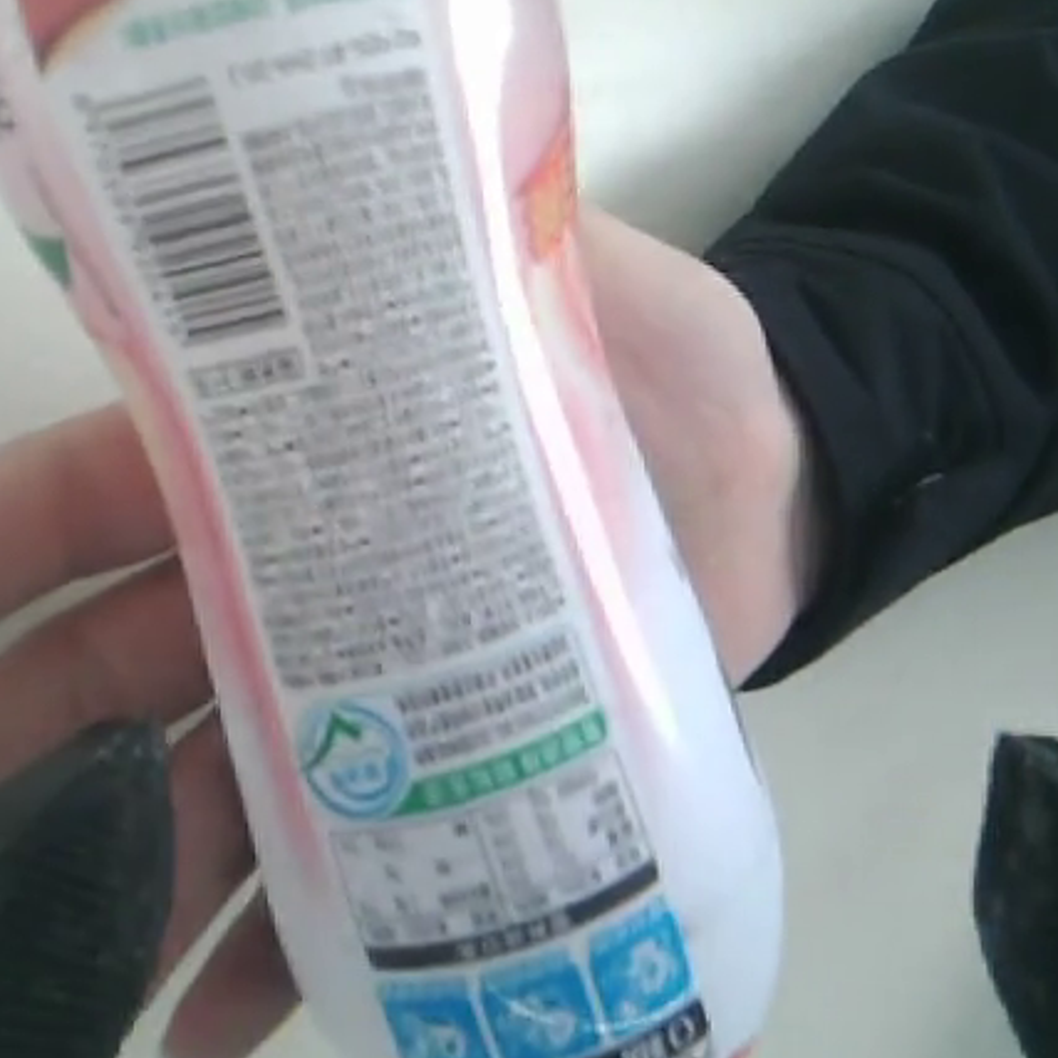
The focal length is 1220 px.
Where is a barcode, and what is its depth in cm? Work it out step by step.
Position in the image: (169, 159)
Opposite edges: (146, 93), (229, 337)
Size in pixels = sqrt((229 - 146)^2 + (337 - 93)^2) = 258 px
True size ≈ 2.0 cm
Distance = focal length * true size / size in pixels = 1220 * 2.0 / 258 = 9.5 cm
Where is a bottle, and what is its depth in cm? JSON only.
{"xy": [283, 167], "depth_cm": 9.7}
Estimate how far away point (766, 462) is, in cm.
19.5
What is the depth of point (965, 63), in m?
0.288
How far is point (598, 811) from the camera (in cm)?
10.9
